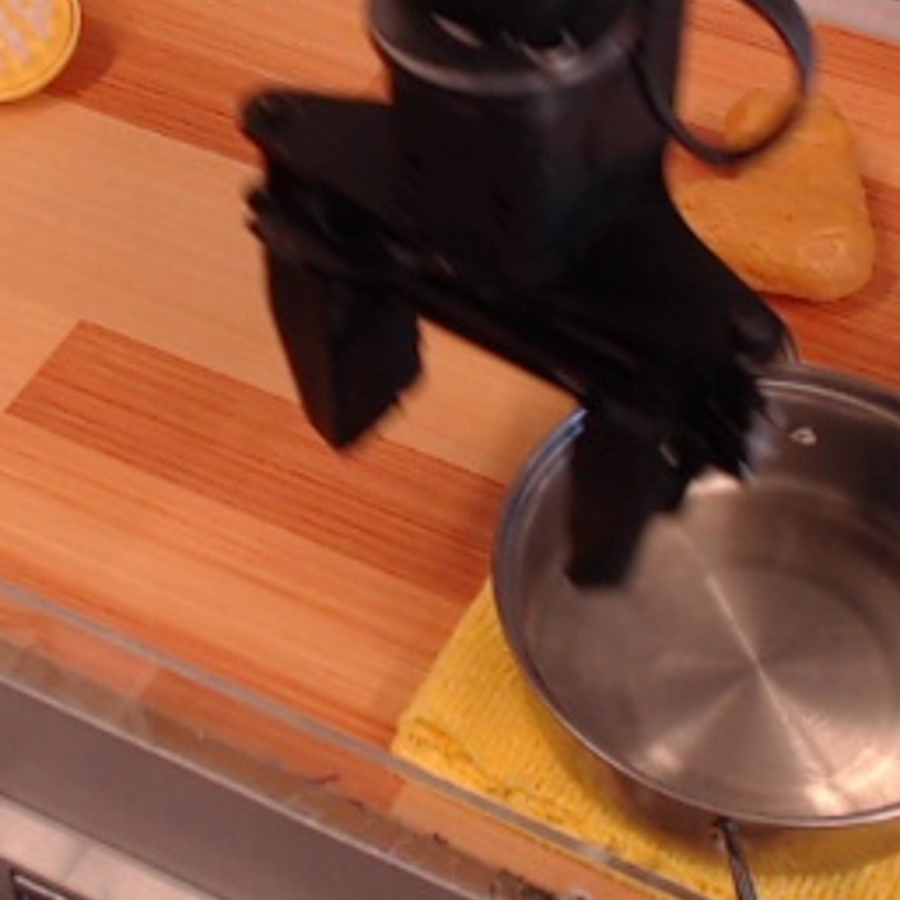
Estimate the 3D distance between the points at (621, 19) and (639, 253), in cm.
4.5
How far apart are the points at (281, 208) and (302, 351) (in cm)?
2.9
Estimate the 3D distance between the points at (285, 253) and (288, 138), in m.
0.02
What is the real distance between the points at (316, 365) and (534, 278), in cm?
6.1
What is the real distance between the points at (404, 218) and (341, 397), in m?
0.06
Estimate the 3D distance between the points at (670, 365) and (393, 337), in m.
0.07
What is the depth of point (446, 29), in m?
0.31
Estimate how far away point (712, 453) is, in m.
0.34
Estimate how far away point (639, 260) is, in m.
0.34
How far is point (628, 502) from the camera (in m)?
0.35
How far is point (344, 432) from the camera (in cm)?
39.6
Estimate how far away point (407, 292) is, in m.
0.37
